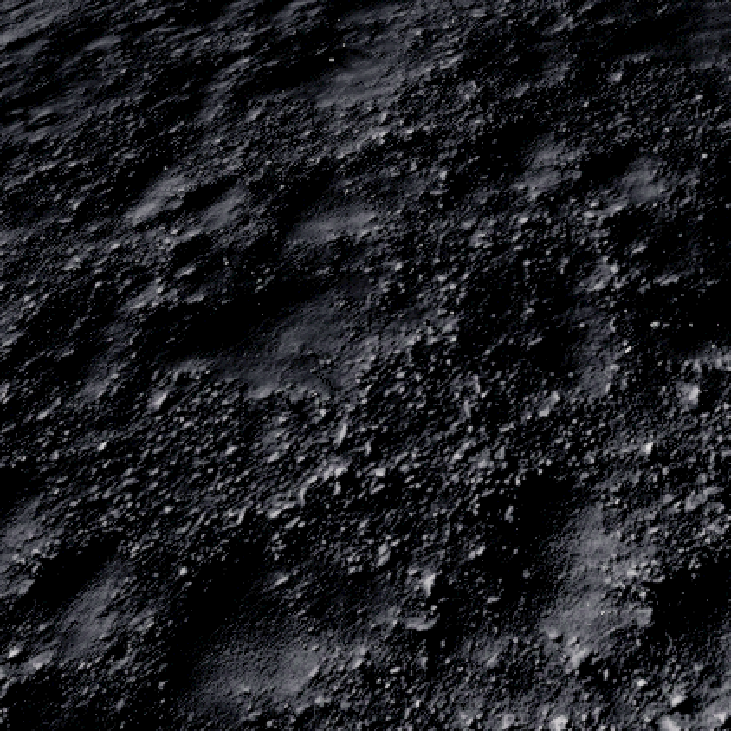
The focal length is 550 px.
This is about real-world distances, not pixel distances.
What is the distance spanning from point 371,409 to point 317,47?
575 centimetres

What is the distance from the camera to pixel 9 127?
26.7 ft

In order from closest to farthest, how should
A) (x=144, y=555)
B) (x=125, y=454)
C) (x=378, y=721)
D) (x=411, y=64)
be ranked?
(x=378, y=721)
(x=144, y=555)
(x=125, y=454)
(x=411, y=64)

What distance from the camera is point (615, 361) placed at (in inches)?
165

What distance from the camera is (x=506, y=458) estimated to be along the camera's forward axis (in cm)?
386

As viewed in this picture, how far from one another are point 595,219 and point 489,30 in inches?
142

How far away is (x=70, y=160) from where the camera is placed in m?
7.35

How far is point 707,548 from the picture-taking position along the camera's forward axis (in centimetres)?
325

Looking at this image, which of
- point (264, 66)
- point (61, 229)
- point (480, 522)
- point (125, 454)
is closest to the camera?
point (480, 522)

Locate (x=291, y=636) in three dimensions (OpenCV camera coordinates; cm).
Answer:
(-47, 174, 338)

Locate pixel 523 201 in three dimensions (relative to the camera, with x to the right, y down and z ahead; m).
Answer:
(1.52, -1.52, 5.42)

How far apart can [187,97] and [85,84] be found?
1.85 metres

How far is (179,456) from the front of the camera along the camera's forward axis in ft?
14.3

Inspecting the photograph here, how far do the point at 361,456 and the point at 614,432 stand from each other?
1.82 meters

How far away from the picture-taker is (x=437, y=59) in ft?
23.5

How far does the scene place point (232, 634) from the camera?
345 cm

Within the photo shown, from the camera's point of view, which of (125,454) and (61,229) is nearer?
(125,454)

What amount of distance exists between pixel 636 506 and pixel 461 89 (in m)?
5.20

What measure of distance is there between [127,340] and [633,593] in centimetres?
460

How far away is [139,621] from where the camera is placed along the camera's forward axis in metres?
3.61

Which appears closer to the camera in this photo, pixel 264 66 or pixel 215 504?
pixel 215 504

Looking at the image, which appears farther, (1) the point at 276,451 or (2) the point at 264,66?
(2) the point at 264,66

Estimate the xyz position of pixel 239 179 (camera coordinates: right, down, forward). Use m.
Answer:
(-1.36, -2.00, 6.44)
